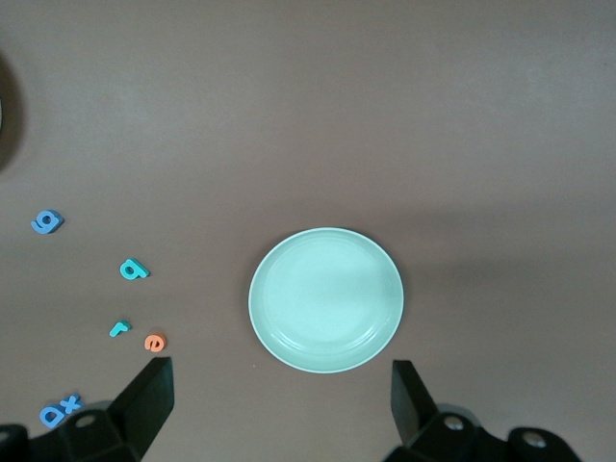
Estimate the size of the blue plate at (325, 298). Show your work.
True size ~ 19.8 cm
Opposite edges: (248, 300), (402, 300)
Apparent size = 402 - 248 = 154 px
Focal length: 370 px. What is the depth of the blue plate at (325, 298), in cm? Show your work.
Distance from the camera = focal length * true size / apparent size = 370 * 19.8 / 154 = 47.6 cm
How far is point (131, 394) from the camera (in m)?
0.121
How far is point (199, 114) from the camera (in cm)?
44.8
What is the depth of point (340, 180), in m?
0.468
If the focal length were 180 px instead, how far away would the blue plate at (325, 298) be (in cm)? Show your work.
Distance from the camera = focal length * true size / apparent size = 180 * 19.8 / 154 = 23.1 cm
